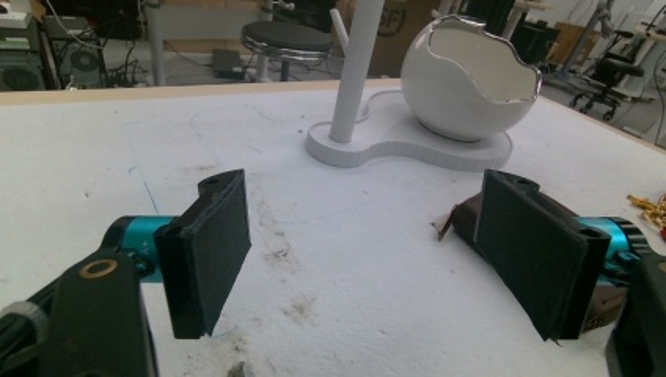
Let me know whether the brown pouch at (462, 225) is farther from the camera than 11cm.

yes

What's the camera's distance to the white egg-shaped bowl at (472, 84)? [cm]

29.2cm

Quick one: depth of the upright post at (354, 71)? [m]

0.266m

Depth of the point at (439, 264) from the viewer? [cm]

22.2cm

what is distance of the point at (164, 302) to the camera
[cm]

16.3cm

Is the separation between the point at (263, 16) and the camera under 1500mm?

no

